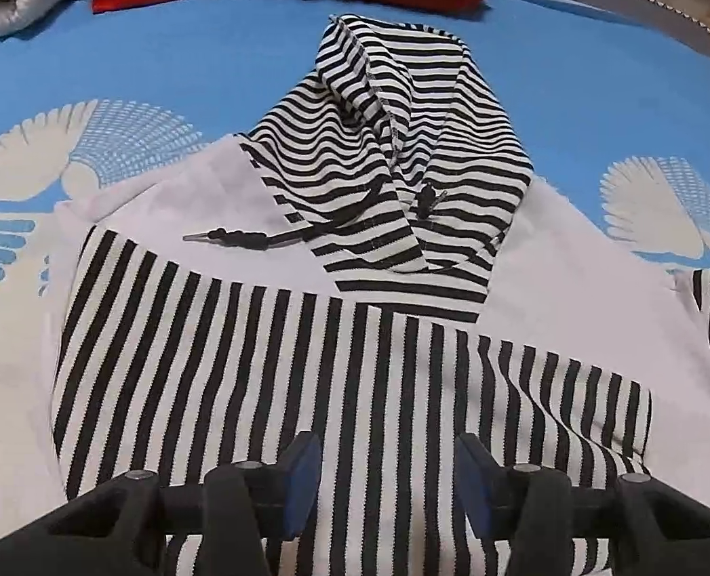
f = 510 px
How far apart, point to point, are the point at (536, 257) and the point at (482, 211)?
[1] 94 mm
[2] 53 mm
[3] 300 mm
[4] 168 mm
2
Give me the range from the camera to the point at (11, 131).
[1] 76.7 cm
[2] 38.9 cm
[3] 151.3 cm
2
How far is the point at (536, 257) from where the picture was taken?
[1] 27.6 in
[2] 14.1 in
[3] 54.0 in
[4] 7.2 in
2
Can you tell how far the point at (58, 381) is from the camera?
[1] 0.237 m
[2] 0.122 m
1
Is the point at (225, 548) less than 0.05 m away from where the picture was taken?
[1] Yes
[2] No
2
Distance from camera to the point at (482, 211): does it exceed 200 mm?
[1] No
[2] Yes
2
